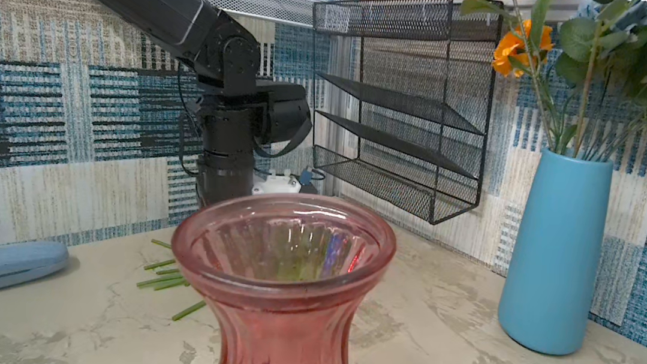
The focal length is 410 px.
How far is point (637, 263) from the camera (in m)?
0.54
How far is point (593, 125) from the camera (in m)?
0.56
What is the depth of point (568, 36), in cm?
42.3
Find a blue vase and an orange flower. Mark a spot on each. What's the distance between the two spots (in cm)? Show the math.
Blue vase: at (548, 292), depth ~ 45.2 cm
Orange flower: at (512, 47), depth ~ 50.6 cm
Offset across the image ~ 27.3 cm
Depth offset = 50.6 - 45.2 = 5.4 cm
Distance = sqrt(offset across the image**2 + depth offset**2) = sqrt(27.3**2 + 5.4**2) = 27.8 cm
